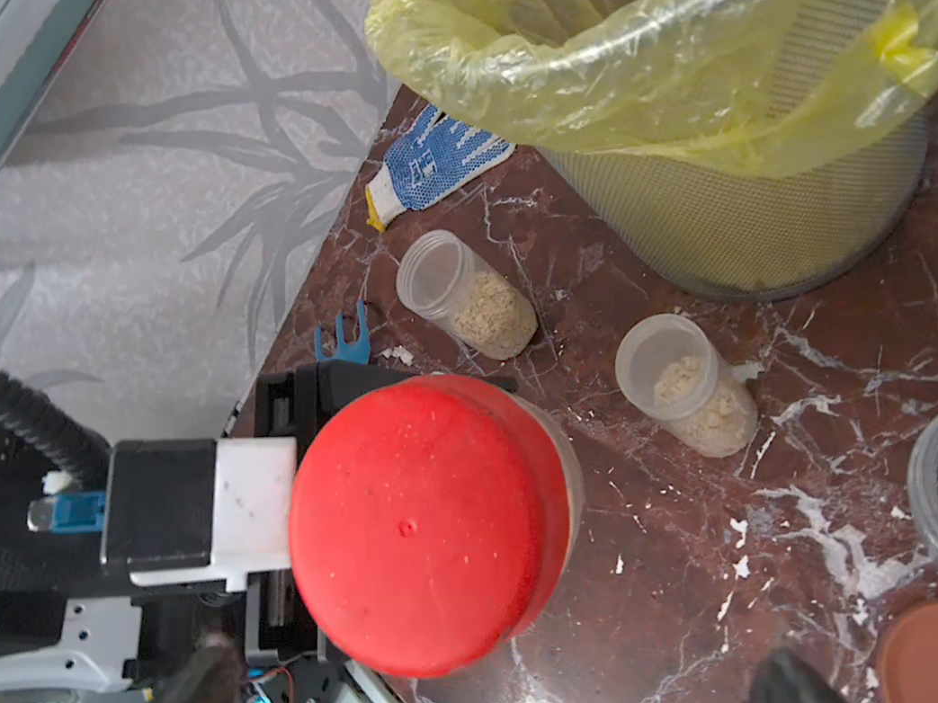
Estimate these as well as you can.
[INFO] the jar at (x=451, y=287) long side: 5.0 in
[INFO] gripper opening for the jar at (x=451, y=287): 2.3 in
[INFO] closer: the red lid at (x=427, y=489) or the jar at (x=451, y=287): the red lid
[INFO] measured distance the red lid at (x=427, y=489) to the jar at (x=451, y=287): 12.5 in
